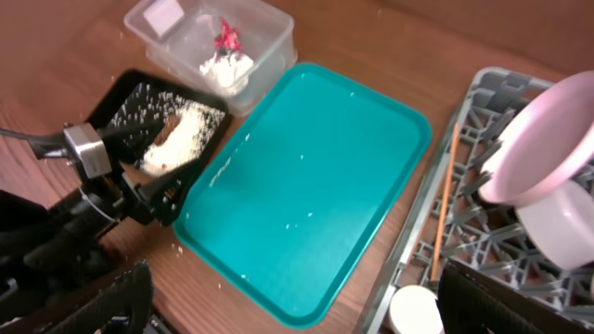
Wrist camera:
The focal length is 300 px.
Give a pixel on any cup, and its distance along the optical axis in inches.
(x=415, y=311), 13 in
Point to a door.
no door visible
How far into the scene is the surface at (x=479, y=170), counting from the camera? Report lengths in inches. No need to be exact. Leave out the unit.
19
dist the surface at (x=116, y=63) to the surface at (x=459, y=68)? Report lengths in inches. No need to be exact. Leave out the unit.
30
